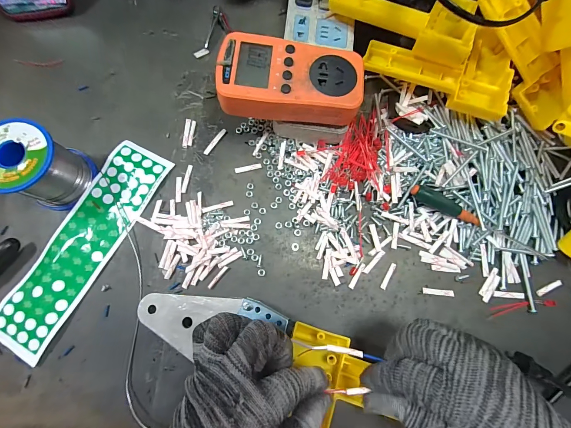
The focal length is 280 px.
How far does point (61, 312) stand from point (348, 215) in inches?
11.46

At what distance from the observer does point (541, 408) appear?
0.160 m

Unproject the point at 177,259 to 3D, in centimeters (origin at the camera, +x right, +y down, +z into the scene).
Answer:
(-10.6, 4.5, 27.9)

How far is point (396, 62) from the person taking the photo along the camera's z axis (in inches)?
11.92

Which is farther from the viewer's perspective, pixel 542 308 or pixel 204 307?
pixel 542 308

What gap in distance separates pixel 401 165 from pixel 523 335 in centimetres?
20.2

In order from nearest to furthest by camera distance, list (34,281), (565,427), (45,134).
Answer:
(565,427) → (45,134) → (34,281)

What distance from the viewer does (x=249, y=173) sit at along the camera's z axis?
0.997 feet

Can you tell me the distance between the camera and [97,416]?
0.249 metres

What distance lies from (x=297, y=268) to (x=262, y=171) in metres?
0.109

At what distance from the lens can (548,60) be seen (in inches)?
11.23

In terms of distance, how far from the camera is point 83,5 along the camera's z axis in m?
0.357

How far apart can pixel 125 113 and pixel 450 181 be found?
14.35 inches

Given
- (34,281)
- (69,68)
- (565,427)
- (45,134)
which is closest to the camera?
(565,427)

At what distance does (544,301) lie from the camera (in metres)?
0.282

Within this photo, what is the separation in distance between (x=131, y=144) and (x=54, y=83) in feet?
0.413

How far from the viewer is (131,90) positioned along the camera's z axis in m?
0.328

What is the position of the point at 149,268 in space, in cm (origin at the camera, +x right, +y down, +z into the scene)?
(-13.4, 5.3, 27.9)

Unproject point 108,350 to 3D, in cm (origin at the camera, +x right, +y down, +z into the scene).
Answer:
(-16.4, 12.7, 26.3)

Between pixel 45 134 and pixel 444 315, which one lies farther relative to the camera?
pixel 444 315

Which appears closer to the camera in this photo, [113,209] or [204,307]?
[204,307]

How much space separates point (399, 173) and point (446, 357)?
18.0 cm

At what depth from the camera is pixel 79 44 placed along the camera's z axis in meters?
0.343
